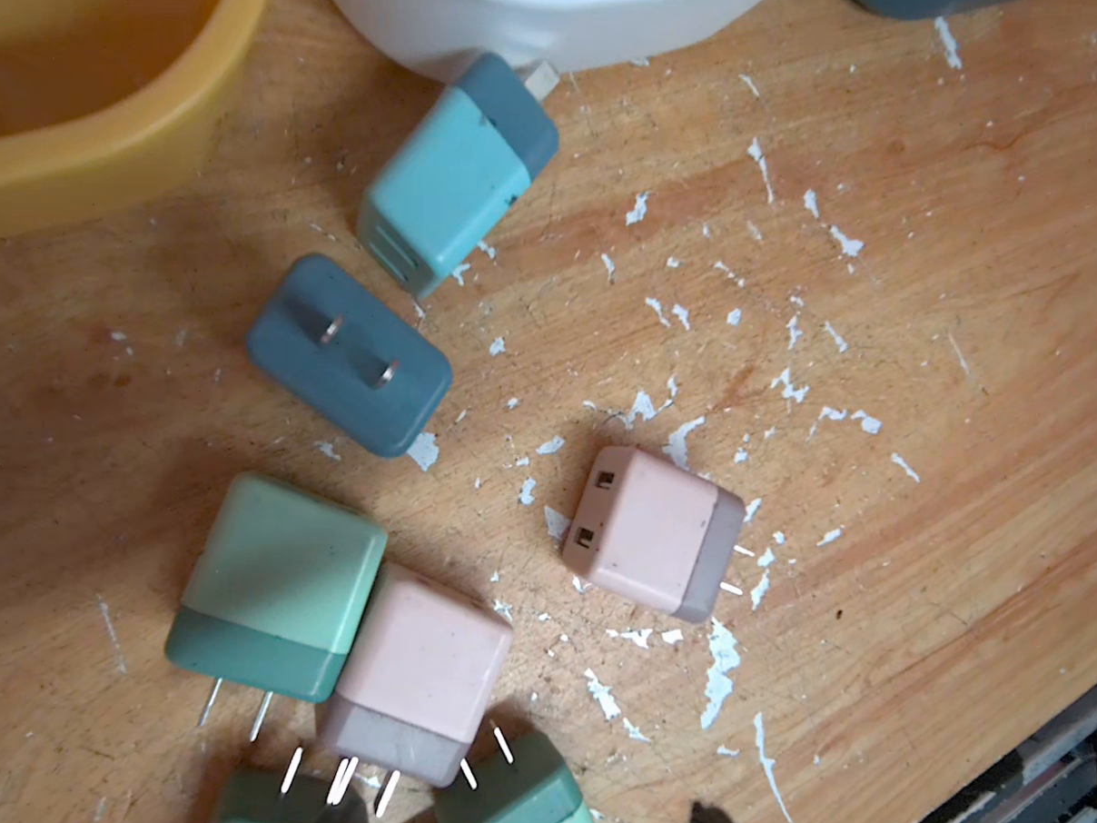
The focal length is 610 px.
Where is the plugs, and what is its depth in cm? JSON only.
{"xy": [649, 529], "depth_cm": 18.3}
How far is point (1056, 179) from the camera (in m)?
0.266
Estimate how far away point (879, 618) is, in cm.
25.4
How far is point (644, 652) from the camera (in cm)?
21.7
